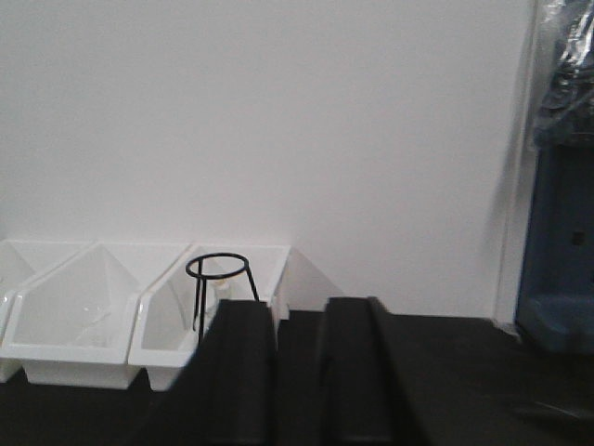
How far back from the lens is the spot at column 579, row 374? A rough figure will do.
22 in
Depth reading at the spot at column 193, row 199? A rough figure will do.
28 in
Which is the closer of the two, the spot at column 358, row 390 or the spot at column 410, row 32?
the spot at column 358, row 390
Can you tell if the spot at column 332, row 274 is more than 20 in away from the camera?
yes
Where along the depth axis is the spot at column 312, row 86, counting from the camera? A rough figure will do.
25 in
Estimate the camera's range to the spot at column 16, row 72. A rough figure will do.
27 in
